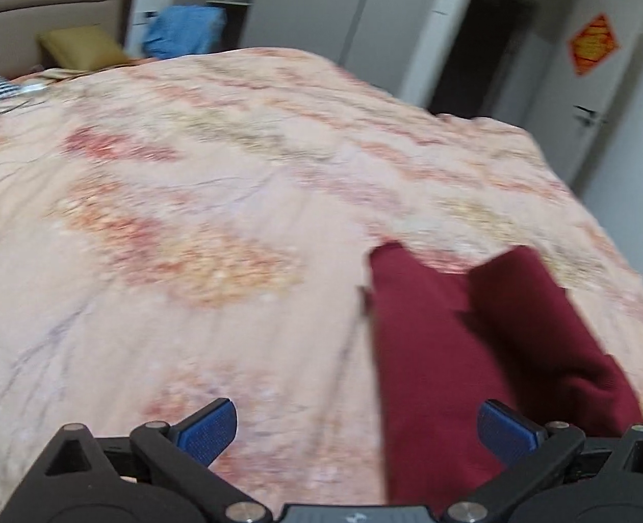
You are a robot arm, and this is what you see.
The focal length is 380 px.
Which is farther away in this picture, the pink floral quilted bedspread near (174, 201) or the spot at (363, 105)? Tell me briefly. -> Farther: the spot at (363, 105)
camera distance: the spot at (172, 418) less than the spot at (43, 213)? True or false? -> true
Is the spot at (500, 72) at less than 700 centimeters from the camera? True or false? -> true
Along the viewing direction, how far away is the spot at (352, 3)? Answer in a sentence. -> The spot at (352, 3) sits about 231.9 centimeters away.
Give me the range from the camera to the spot at (286, 86). Tell me briefly. -> Looks like 115.4 centimeters.
Distance of the spot at (157, 326) from the lens? Answer in a sentence. -> I'd estimate 25.8 centimeters.
Straight-line distance, the spot at (286, 86) to the spot at (352, 3)? Answer in a sentence. -> It comes to 180.1 centimeters.
Could you work out the distance between the spot at (172, 418) and the pink floral quilted bedspread near (174, 201)? Tell me briefly. -> Close to 26.2 centimeters.
